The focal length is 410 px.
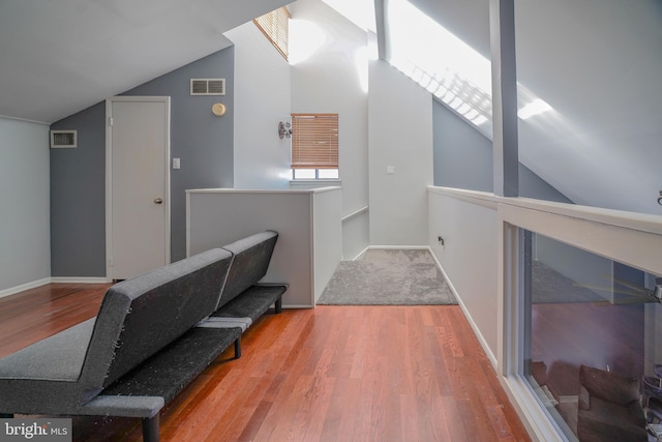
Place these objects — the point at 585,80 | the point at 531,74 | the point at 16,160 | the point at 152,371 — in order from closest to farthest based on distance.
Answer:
1. the point at 152,371
2. the point at 585,80
3. the point at 531,74
4. the point at 16,160

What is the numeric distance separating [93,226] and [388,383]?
3.77m

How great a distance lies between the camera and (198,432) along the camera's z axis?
169 cm

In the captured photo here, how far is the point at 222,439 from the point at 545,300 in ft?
4.78

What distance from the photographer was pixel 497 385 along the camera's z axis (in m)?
2.06

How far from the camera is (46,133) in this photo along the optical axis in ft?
14.3

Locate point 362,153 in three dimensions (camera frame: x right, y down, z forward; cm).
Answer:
(54, -114, 704)

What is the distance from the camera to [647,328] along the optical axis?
1192 mm

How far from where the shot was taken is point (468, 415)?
5.93 feet

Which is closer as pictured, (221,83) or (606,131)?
(606,131)

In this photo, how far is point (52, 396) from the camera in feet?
4.84

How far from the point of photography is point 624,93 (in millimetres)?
2469

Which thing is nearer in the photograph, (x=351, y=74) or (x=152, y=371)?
(x=152, y=371)

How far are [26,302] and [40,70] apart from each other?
6.60ft

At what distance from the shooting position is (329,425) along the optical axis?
1736 millimetres

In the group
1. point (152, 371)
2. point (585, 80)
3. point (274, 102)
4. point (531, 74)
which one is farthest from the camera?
point (274, 102)

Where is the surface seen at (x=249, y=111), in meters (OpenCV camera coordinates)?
(-0.97, -1.31, 4.95)

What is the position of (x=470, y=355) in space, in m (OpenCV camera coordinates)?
(0.82, 0.80, 2.45)

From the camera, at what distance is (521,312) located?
1912mm

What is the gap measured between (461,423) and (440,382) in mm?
371

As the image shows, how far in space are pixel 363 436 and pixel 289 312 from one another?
5.97 ft

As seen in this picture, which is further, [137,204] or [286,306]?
[137,204]

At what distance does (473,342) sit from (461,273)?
2.57 feet
